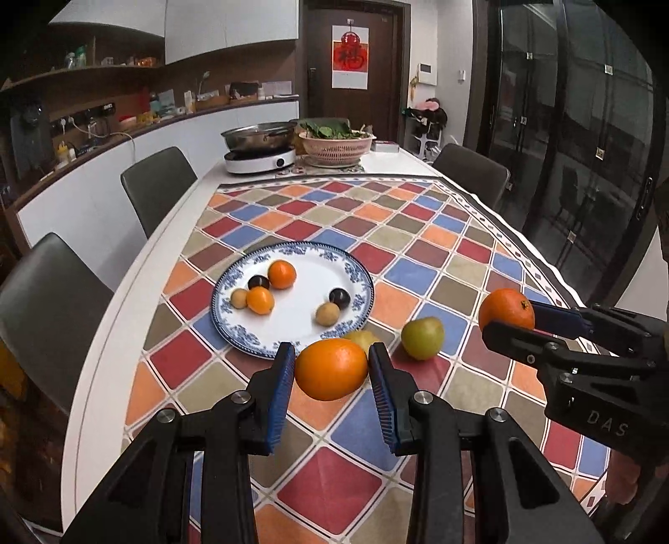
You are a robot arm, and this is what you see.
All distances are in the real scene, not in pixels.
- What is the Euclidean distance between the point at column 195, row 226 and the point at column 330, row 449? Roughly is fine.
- I'd say 513 mm.
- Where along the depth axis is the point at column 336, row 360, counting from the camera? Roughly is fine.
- The depth is 107 mm.
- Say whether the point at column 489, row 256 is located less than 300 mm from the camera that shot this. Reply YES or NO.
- NO.
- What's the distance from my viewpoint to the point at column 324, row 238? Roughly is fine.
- Its depth is about 455 mm.
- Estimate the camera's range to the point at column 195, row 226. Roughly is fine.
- 505 mm or so.
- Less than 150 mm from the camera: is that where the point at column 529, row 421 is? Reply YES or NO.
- NO.
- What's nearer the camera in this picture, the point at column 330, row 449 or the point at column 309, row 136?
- The point at column 330, row 449 is nearer the lens.
